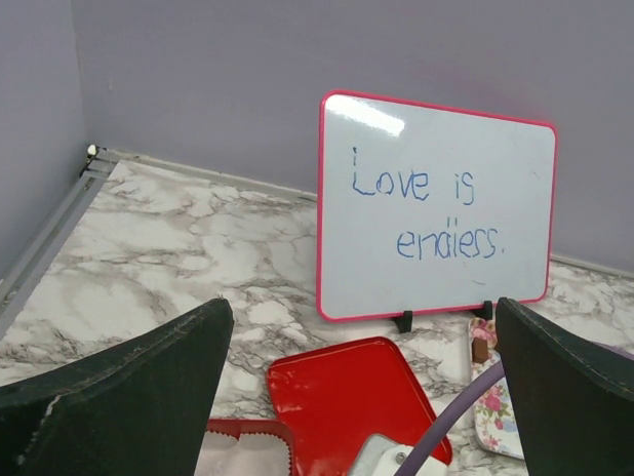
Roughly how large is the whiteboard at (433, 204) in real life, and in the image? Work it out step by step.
Physical size: about 29.9 cm
Edge pixels: (427, 313), (440, 106)
Apparent size = sqrt((440 - 427)^2 + (313 - 106)^2) = 207 px
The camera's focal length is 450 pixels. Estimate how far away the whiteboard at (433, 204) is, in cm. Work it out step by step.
Depth = focal length * physical size / apparent size = 450 * 29.9 / 207 = 65.0 cm
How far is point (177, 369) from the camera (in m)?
0.108
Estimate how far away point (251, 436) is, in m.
0.446
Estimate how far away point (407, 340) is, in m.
0.637
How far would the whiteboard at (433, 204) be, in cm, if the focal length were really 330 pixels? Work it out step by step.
Depth = focal length * physical size / apparent size = 330 * 29.9 / 207 = 47.7 cm
